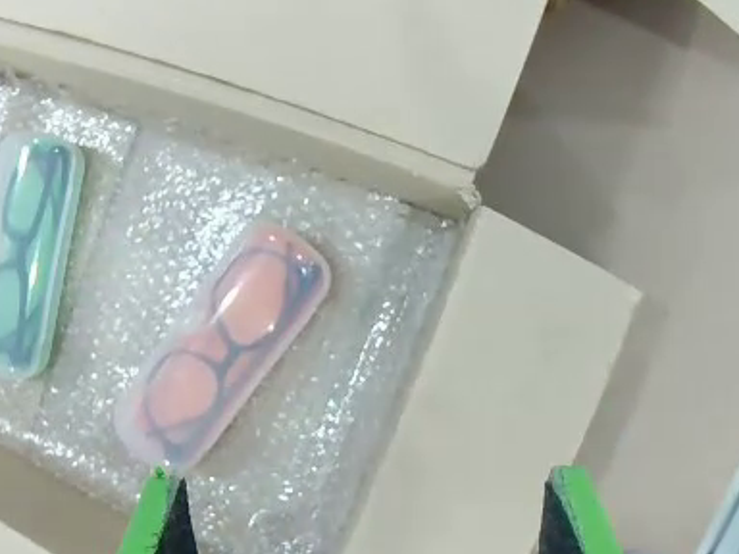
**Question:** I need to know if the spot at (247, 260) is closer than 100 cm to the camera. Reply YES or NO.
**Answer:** YES

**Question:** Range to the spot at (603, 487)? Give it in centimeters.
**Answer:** Depth: 39.3 cm.

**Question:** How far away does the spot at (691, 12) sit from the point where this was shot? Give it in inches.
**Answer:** It's 15.3 in away.

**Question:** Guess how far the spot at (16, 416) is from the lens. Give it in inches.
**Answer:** I'd say 17.4 in.

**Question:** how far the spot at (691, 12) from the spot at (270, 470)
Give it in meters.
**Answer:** It comes to 0.393 m.

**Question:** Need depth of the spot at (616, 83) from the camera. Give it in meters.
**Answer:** 0.395 m.

